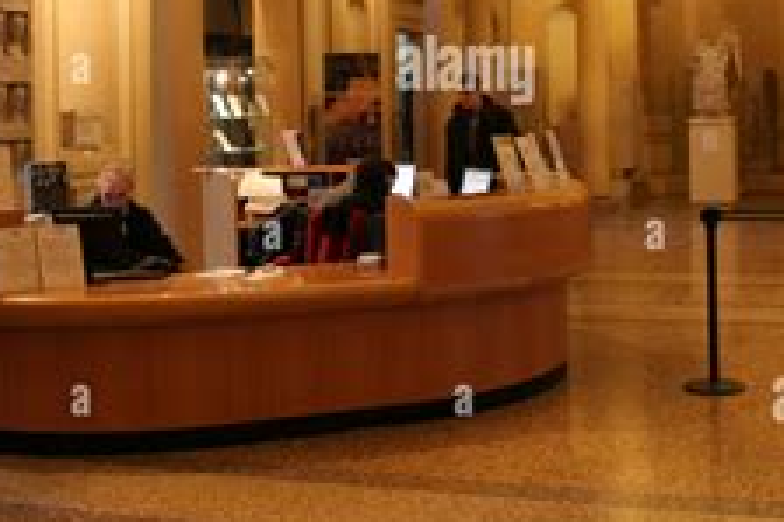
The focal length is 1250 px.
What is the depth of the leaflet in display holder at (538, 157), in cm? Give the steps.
Edges: (528, 132), (543, 188)
Actual size ≈ 35.9 cm
Size in pixels = √((543 - 528)² + (188 - 132)²) = 58 px
Distance = focal length × actual size / size in pixels = 1250 × 35.9 / 58 = 773.7 cm
